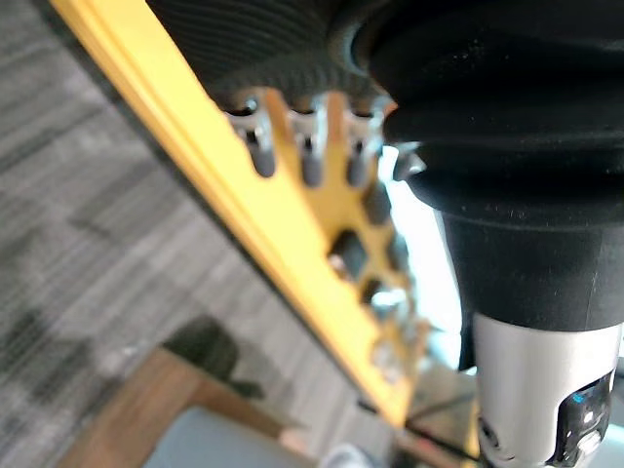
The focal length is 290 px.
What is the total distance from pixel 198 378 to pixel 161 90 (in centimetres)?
44.3

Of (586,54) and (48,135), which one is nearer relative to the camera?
(586,54)

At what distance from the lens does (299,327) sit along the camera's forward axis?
3.008 ft

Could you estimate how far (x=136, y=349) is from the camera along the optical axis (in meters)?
0.55

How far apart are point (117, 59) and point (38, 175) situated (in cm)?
22.5

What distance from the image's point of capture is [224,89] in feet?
0.31

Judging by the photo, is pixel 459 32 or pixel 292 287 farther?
pixel 292 287

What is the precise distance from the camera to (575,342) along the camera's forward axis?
6.5 centimetres

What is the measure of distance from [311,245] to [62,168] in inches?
17.17

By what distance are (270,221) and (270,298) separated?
34.6 cm

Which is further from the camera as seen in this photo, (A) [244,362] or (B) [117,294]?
(A) [244,362]

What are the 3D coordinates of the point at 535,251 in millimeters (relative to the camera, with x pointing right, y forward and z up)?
(42, 58, -1)

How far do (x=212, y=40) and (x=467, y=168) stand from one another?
0.07 m

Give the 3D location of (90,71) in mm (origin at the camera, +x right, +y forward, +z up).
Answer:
(-382, 471, 281)

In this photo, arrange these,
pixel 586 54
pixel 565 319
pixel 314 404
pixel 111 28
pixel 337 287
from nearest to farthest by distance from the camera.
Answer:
pixel 586 54
pixel 565 319
pixel 111 28
pixel 337 287
pixel 314 404

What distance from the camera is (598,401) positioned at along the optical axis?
77 mm

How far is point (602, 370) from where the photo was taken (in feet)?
0.23

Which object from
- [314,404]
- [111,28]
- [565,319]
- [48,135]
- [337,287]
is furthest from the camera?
[314,404]

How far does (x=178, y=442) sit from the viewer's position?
1.386 feet

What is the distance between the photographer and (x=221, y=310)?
696mm

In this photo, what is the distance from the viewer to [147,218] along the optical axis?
0.56 metres

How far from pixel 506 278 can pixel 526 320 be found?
1.2cm

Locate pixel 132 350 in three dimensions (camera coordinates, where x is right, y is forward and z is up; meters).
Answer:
(-0.360, 0.548, -0.199)
